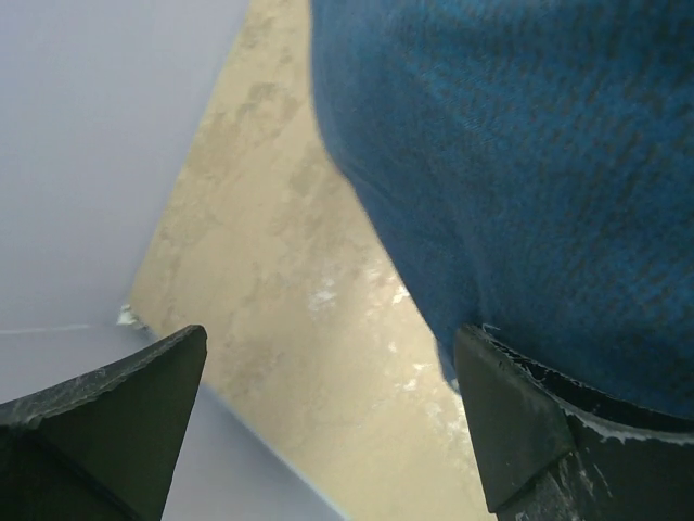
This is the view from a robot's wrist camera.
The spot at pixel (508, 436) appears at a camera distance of 9.9 centimeters.
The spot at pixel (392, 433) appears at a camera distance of 51.0 centimeters.
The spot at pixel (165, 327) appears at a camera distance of 70.3 centimeters.
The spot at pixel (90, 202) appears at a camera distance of 61.6 centimeters.
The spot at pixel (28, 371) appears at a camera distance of 55.7 centimeters.
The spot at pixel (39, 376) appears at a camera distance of 55.8 centimeters.
